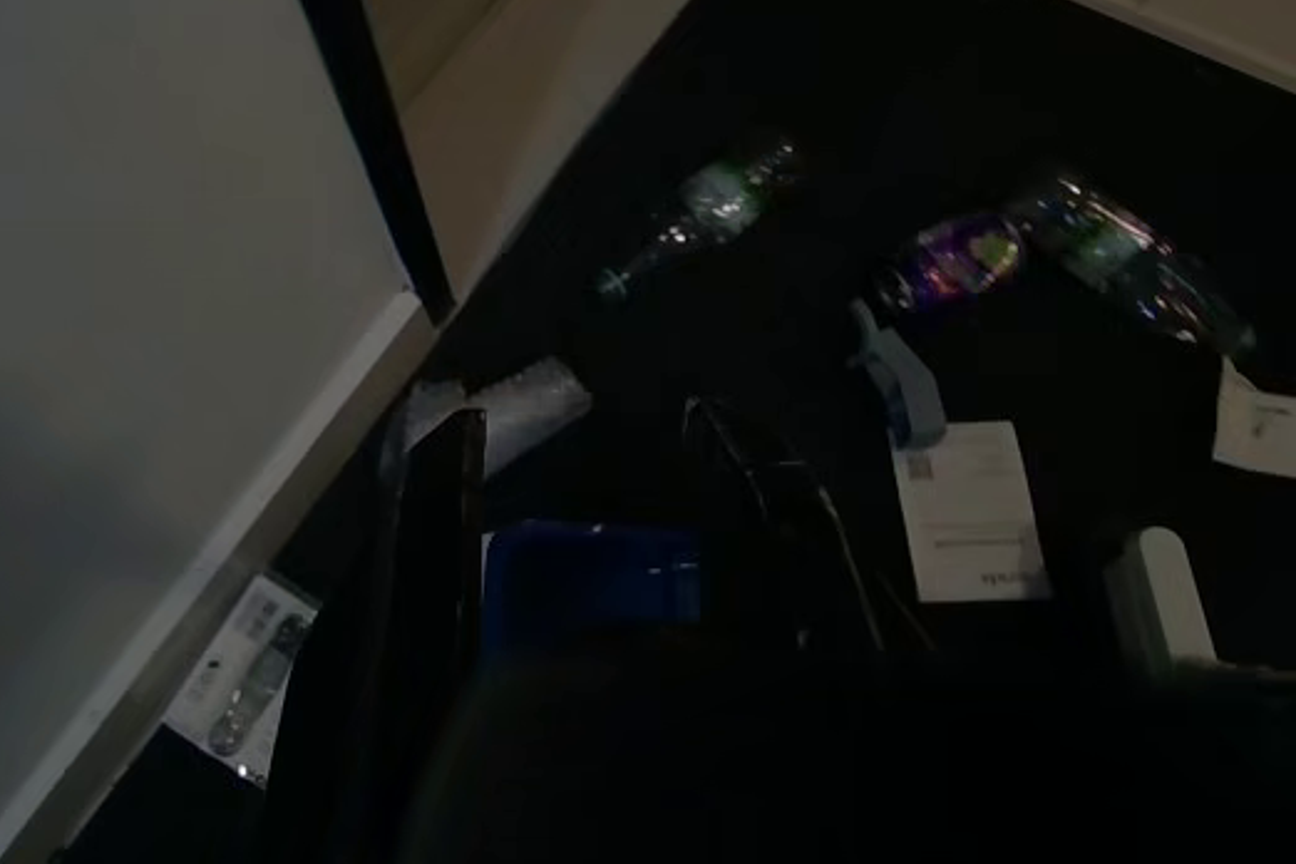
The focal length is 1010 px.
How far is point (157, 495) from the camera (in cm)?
55.3
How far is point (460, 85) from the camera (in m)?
0.873
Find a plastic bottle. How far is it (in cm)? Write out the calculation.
Position in the image: (718, 204)
Endpoints: (610, 302), (787, 139)
Size in pixels = √((787 - 610)² + (302 - 139)²) = 241 px
Actual size ≈ 18.3 cm
Distance from the camera = focal length × actual size / size in pixels = 1010 × 18.3 / 241 = 76.7 cm
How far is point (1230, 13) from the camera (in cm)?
83.1
